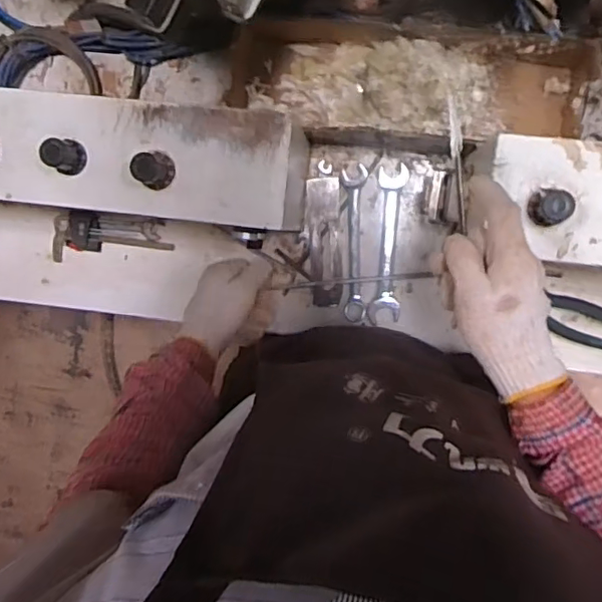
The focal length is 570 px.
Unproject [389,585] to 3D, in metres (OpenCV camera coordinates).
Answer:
(0.037, 0.119, 0.240)

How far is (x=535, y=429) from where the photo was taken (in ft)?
1.46

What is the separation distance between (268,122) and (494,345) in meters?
0.32

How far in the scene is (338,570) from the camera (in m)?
0.25

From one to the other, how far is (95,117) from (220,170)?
5.61 inches

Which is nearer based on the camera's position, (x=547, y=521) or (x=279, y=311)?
(x=547, y=521)

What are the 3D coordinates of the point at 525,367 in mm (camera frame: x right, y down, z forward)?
(174, 52, 446)

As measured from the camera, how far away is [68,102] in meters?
0.60

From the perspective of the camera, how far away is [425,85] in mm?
648

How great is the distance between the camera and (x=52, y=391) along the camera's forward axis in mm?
1423

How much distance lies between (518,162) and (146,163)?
366 millimetres

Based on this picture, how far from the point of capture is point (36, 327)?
1378 millimetres

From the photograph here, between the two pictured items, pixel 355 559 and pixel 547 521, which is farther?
pixel 547 521

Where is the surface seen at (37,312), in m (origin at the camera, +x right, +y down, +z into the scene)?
(-0.630, 0.028, 1.372)

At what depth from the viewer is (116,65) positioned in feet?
2.58

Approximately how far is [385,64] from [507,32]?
0.473ft

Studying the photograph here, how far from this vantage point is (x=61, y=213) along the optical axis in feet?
2.61

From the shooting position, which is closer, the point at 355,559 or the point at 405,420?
the point at 355,559

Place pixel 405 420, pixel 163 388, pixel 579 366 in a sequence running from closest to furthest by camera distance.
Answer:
1. pixel 405 420
2. pixel 163 388
3. pixel 579 366

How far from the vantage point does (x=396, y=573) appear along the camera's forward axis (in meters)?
0.24

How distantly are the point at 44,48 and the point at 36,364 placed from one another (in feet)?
2.85

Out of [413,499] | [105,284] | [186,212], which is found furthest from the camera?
[105,284]

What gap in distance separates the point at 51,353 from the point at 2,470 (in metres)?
0.33
